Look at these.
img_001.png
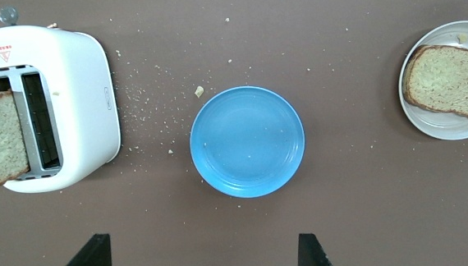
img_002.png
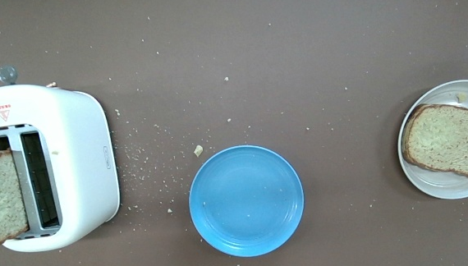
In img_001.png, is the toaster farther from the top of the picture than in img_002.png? no
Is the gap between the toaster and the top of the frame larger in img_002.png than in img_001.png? yes
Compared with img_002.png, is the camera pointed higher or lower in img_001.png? lower
